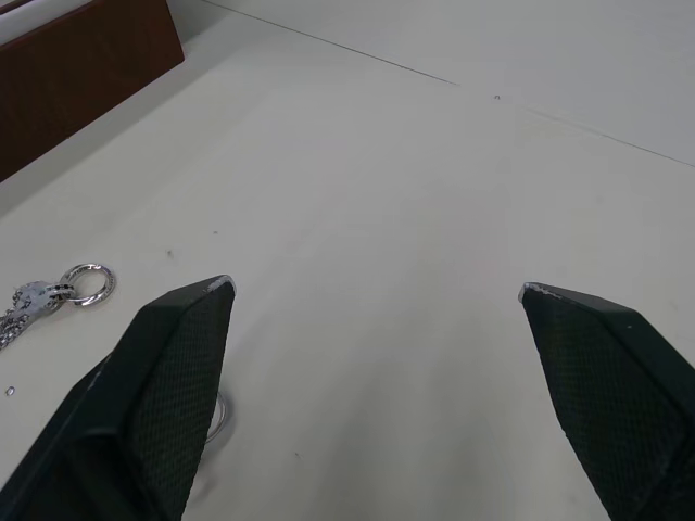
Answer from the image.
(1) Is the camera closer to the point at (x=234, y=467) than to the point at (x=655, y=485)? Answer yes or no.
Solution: no
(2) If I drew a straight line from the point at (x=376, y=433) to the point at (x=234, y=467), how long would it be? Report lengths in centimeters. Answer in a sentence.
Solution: Measured in 3D, the distance from the point at (x=376, y=433) to the point at (x=234, y=467) is 4.7 cm.
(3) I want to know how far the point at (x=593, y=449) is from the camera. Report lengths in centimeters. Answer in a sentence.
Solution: The point at (x=593, y=449) appears at a camera distance of 7.4 cm.
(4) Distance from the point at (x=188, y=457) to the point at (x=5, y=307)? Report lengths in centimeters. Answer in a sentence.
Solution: The straight-line distance between the point at (x=5, y=307) and the point at (x=188, y=457) is 14.7 cm.
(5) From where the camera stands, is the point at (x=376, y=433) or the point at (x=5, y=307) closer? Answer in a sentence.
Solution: In this photo, of the point at (x=376, y=433) and the point at (x=5, y=307), the one closer to the camera is the point at (x=376, y=433).
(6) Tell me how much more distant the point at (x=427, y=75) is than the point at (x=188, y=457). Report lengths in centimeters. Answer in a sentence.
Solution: The point at (x=427, y=75) is more remote from the camera than the point at (x=188, y=457) by 18.6 cm.
